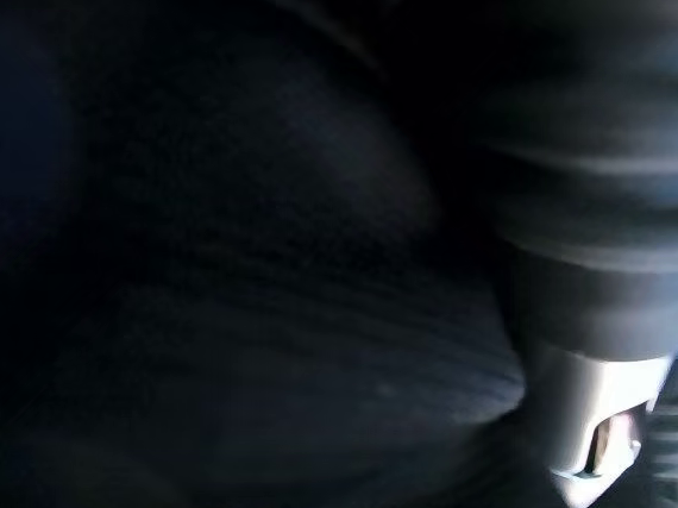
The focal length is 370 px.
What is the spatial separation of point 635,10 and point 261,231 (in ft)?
0.211

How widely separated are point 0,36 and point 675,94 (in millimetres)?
129

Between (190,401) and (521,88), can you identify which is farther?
(521,88)

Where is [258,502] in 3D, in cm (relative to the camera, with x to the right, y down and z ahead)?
(-1.0, 3.2, 4.7)

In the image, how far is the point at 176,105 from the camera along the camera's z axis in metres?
0.067

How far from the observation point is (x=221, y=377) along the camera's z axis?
2.55 inches

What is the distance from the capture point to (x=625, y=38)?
0.055 meters

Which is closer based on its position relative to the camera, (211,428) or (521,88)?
(211,428)

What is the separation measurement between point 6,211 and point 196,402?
0.177 ft

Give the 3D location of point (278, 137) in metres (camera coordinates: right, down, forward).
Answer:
(-0.011, -0.021, 0.070)

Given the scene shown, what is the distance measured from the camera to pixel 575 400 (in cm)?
7.6

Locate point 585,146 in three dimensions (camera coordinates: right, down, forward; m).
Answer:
(0.053, -0.023, 0.078)

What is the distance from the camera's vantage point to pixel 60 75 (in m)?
0.065

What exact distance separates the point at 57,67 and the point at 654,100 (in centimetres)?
10.3

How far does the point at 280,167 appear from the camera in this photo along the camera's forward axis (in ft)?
0.224

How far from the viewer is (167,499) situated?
0.156ft

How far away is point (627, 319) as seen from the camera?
0.071m

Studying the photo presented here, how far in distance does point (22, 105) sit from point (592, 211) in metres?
0.099

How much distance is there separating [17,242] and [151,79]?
0.117ft

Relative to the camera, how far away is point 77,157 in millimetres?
62
